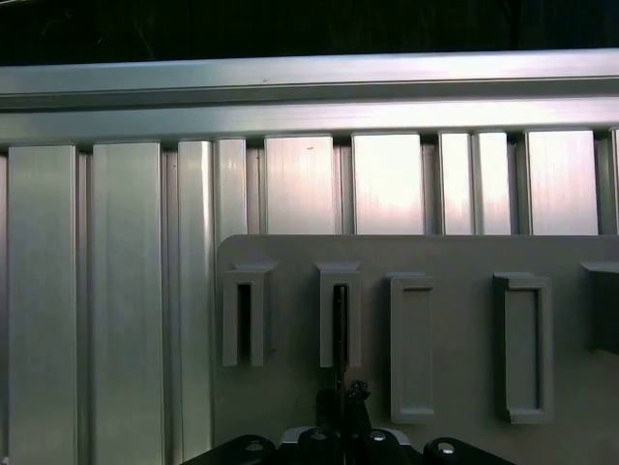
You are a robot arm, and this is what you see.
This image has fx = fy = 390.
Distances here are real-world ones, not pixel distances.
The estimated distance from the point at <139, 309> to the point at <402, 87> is 15.5 centimeters.
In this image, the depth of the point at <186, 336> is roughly 17.1 centimeters.
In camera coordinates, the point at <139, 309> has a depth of 17.1 centimeters.
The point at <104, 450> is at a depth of 17.0 centimeters.
